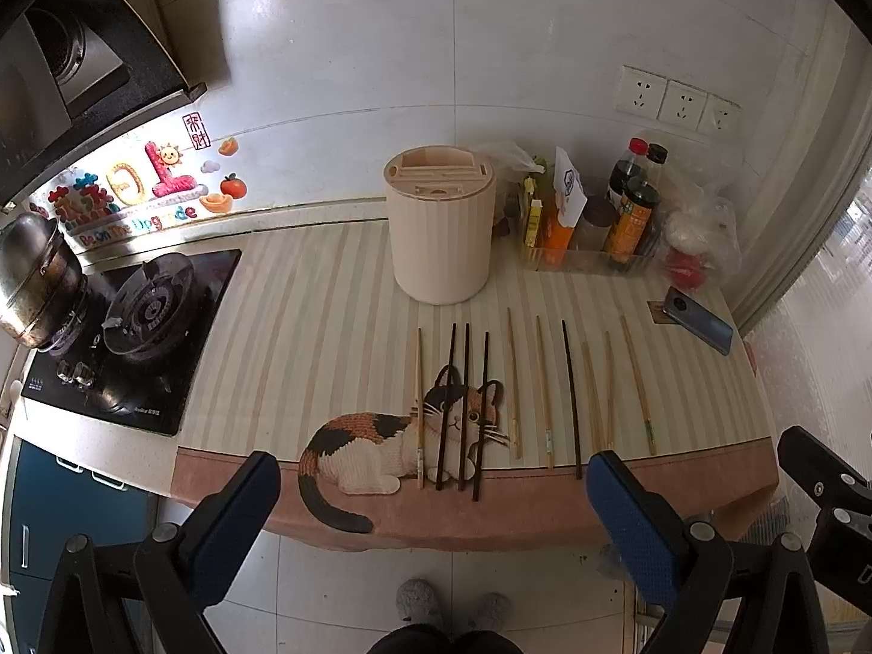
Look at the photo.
Not the length, the width: how wide is the holder, in centimeters?
Around 14.0 cm
What's the camera depth reading for the mat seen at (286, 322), in centimeters?
Around 55.1 cm
The chopsticks — depth, in centimeters?
Around 49.4 cm
Please tell me the depth of the holder as seen from the camera. Answer in centimeters.
Around 43.3 cm
Using depth, how far is the mat from the holder seen at (440, 226), in centimeters?
Around 29.3 cm
